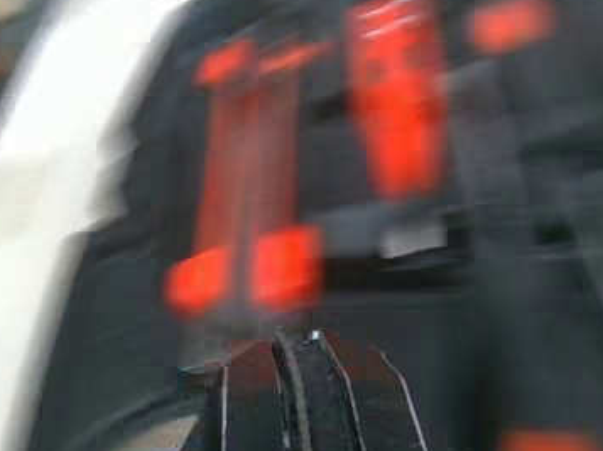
Pixel column 301, row 90 lies at roughly 219 mm from the camera.
Out of pixel column 460, row 51 and pixel column 129, row 309, the one further from the camera is pixel column 460, row 51.
Of the two, pixel column 115, row 392 and pixel column 406, row 188, the one nearest the camera is pixel column 115, row 392.
A string stretched from pixel column 527, row 201 to pixel column 301, row 90 would measure 84 mm.
In camera coordinates, pixel column 527, row 201 has a depth of 171 mm.
From the viewpoint of this photo, pixel column 259, row 323 is 149 mm away.
Taking depth into account, pixel column 115, row 392 and pixel column 460, row 51 are 154 mm apart.
